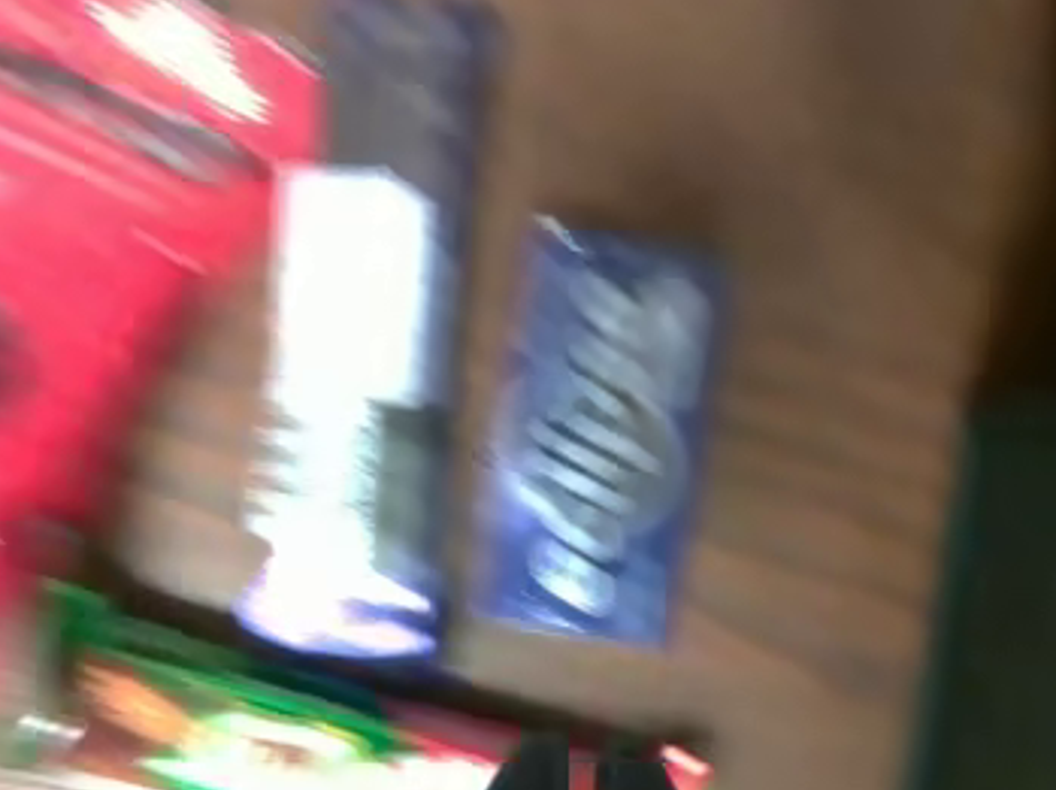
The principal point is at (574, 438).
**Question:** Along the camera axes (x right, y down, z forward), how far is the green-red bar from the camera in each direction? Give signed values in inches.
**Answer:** -2.8, 2.2, 7.4

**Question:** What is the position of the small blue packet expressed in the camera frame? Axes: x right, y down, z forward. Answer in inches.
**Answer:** 0.2, 0.0, 7.4

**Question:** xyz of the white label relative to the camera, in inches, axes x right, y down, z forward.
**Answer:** -1.6, -0.7, 7.4

